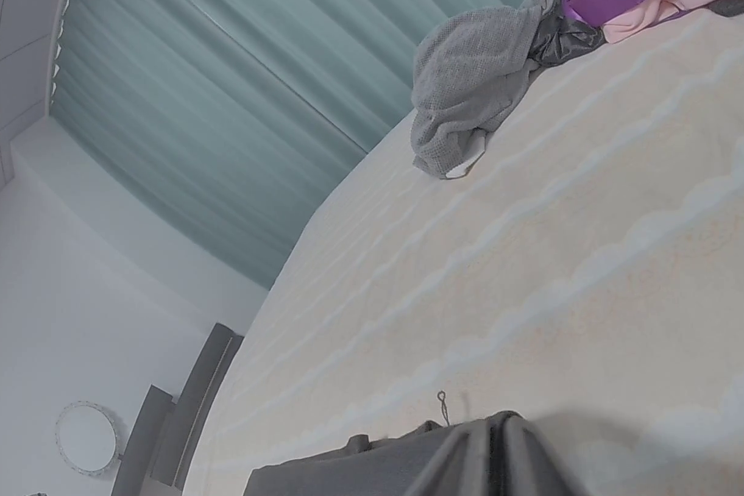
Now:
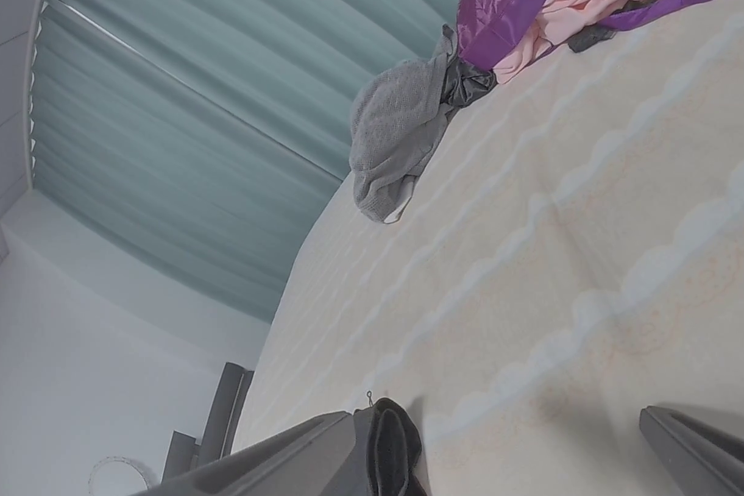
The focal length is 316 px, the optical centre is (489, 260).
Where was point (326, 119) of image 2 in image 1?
[363, 86]
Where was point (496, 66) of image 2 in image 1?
[608, 22]
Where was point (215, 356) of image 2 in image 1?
[205, 315]
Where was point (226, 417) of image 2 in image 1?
[207, 379]
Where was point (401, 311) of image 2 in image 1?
[489, 279]
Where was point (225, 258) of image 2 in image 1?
[234, 216]
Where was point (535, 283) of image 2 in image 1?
out of view
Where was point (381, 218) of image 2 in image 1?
[442, 171]
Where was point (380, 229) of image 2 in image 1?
[437, 185]
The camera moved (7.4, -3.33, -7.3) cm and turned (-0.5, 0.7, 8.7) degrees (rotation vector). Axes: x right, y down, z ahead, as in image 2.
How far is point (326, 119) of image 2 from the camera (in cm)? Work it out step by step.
Match in image 1: (363, 86)
Lens distortion: too large to triangulate
Estimated depth ~ 139.8 cm
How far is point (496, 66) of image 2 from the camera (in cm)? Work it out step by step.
Match in image 1: (608, 22)
Lens distortion: too large to triangulate
Estimated depth ~ 33.6 cm
